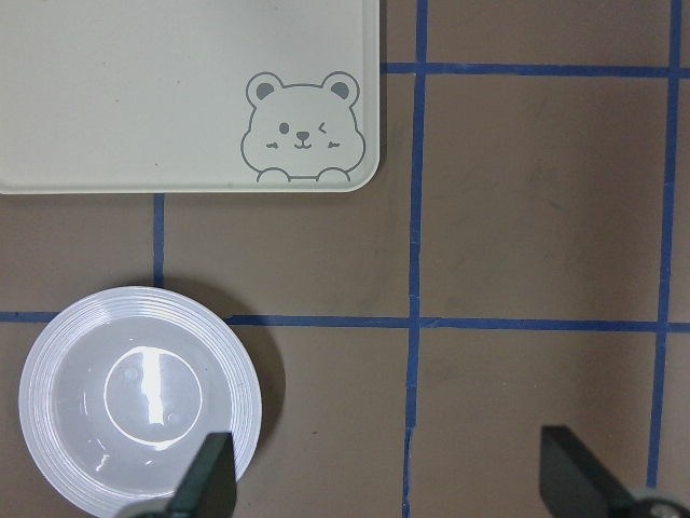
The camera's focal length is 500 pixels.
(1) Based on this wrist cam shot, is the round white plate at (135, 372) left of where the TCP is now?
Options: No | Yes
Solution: Yes
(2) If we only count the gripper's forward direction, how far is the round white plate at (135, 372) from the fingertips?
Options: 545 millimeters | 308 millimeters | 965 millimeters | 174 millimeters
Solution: 308 millimeters
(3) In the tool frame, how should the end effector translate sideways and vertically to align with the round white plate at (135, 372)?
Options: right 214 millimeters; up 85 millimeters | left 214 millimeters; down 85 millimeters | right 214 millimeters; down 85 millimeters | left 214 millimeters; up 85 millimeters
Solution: left 214 millimeters; down 85 millimeters
